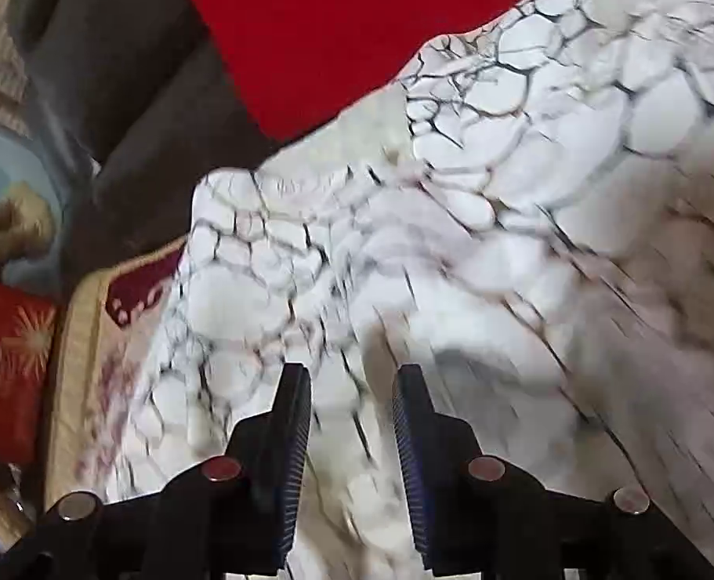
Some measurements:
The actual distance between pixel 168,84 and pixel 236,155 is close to 5.8 inches.
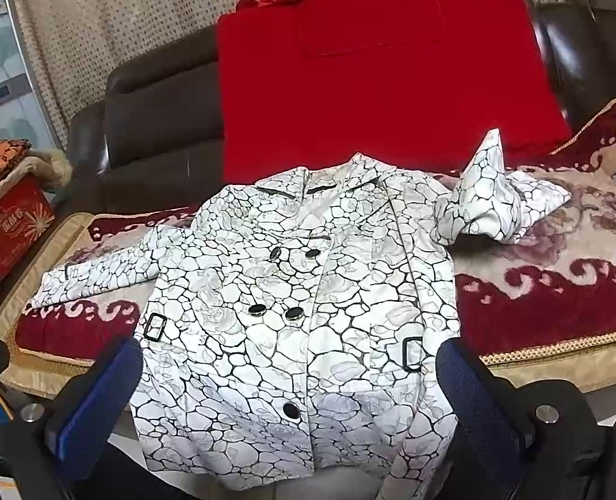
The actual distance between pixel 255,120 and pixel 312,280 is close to 20.2 inches.
